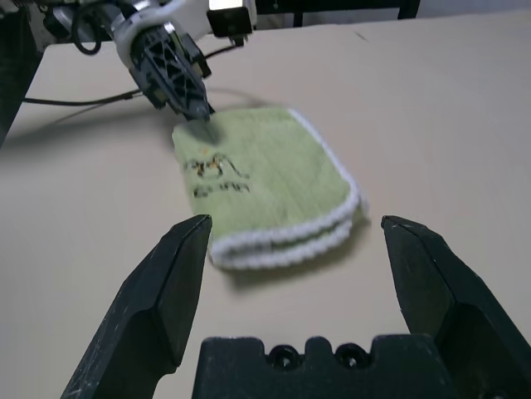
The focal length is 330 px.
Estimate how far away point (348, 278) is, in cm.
21.4
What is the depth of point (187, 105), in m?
0.286
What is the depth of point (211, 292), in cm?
20.2
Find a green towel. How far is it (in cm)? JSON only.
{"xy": [280, 199], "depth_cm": 23.7}
